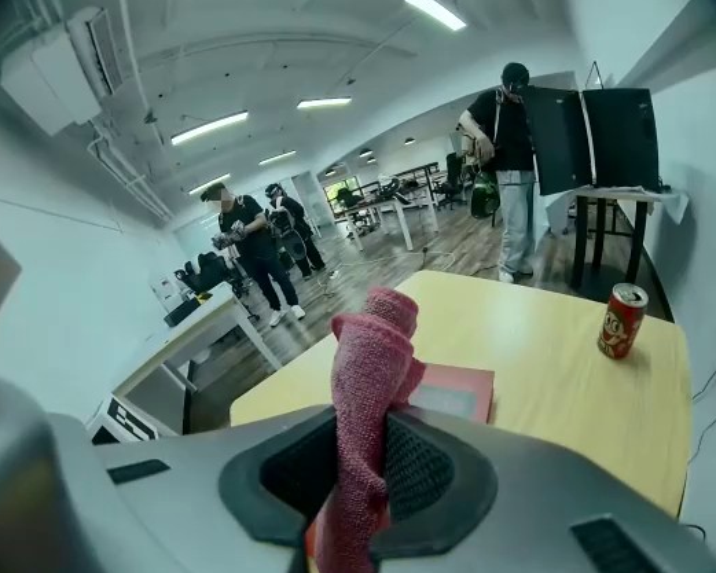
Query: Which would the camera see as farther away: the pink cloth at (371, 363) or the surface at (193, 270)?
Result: The surface at (193, 270)
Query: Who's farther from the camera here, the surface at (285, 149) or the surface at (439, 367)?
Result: The surface at (285, 149)
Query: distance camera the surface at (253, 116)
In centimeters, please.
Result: 388 centimeters
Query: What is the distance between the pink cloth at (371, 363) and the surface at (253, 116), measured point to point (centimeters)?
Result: 609 centimeters
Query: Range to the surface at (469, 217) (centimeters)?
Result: 319 centimeters
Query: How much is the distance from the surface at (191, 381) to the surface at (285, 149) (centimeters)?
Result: 629 centimeters
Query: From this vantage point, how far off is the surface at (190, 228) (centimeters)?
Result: 490 centimeters
